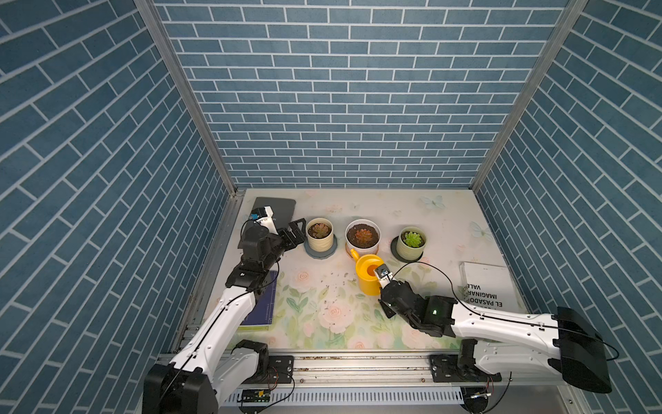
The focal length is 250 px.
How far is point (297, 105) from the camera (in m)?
0.947
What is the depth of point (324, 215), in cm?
113.3
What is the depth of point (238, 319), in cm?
51.8
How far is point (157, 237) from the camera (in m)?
0.765
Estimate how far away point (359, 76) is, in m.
0.866
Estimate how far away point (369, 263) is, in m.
0.813
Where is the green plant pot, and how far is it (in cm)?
(411, 241), 94.0 cm
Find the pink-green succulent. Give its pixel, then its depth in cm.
(318, 230), 97.1 cm
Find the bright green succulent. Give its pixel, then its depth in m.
(413, 239), 0.947 m
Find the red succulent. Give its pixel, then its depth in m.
(364, 235), 0.935 m
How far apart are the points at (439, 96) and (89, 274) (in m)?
1.123
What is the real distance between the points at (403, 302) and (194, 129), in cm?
96.2
